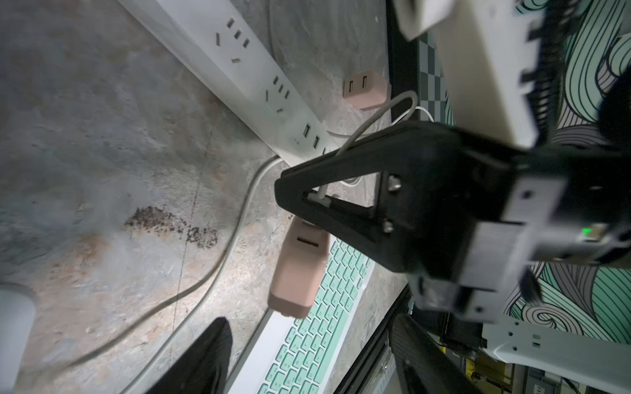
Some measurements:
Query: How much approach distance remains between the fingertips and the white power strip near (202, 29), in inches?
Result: Roughly 3.5in.
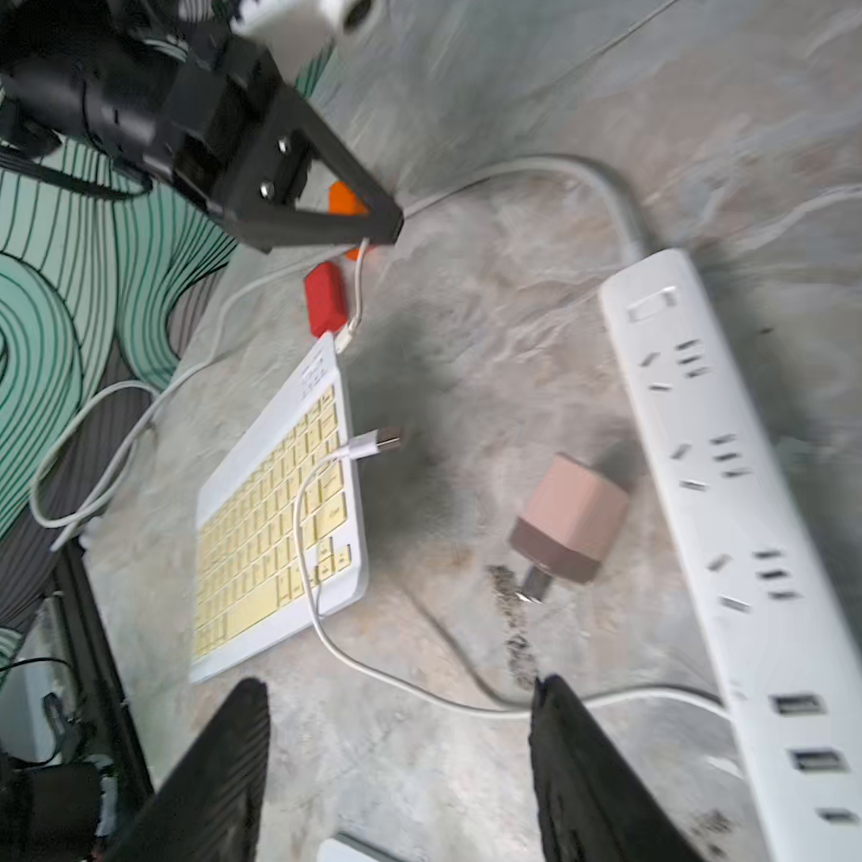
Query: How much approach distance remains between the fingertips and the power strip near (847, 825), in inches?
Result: Roughly 0.9in.
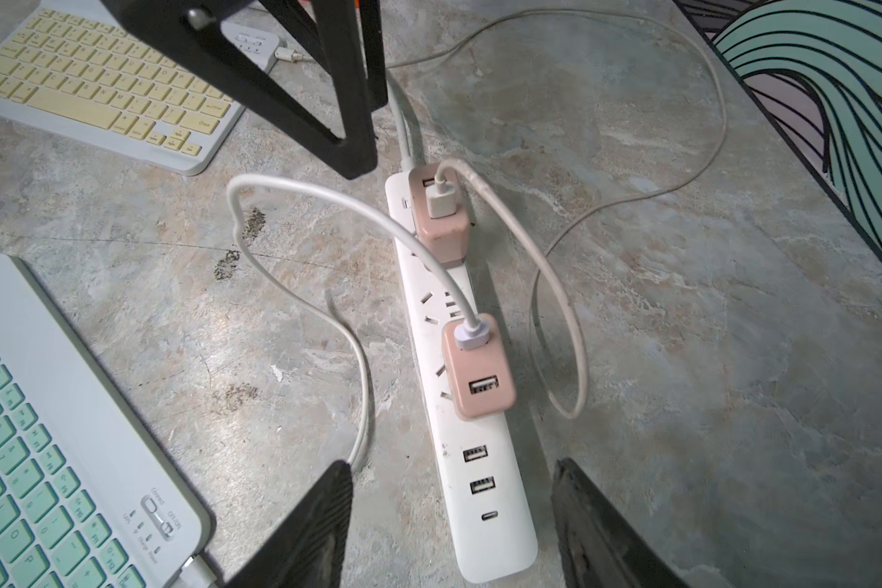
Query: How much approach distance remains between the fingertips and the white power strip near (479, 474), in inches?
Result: Roughly 1.9in.
